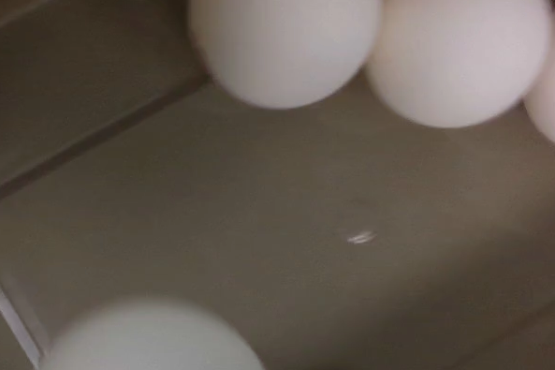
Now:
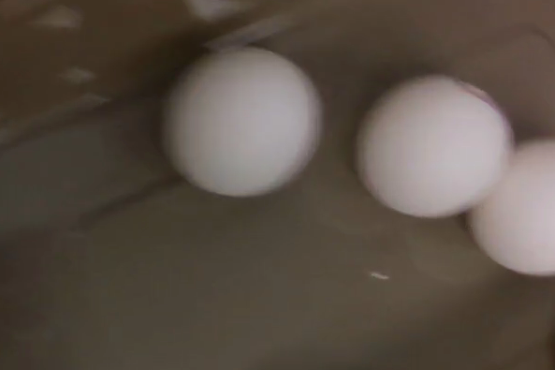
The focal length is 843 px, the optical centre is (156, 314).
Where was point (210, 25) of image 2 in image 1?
out of view
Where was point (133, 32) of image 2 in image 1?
out of view
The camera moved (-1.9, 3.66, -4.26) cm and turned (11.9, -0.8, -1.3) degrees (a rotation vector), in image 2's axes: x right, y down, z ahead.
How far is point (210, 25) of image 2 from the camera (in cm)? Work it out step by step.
Same point in image 1: out of view, so can't triangulate
Estimated depth ≈ 24.3 cm
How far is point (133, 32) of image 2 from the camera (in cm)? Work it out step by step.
Same point in image 1: out of view, so can't triangulate
Estimated depth ≈ 22.5 cm
